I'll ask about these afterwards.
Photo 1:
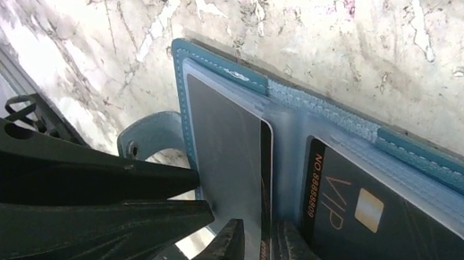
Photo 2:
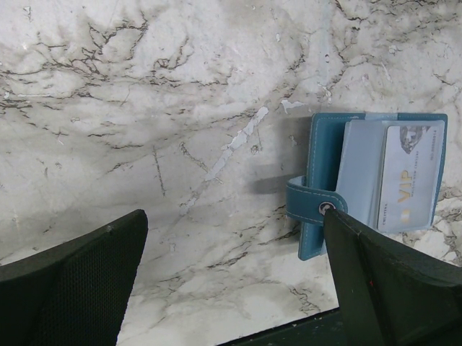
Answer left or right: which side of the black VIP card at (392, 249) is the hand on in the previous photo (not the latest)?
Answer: Left.
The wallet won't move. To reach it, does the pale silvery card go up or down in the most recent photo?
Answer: Down.
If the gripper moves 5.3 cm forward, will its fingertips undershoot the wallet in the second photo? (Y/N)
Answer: N.
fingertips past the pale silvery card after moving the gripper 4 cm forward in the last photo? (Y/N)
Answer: N.
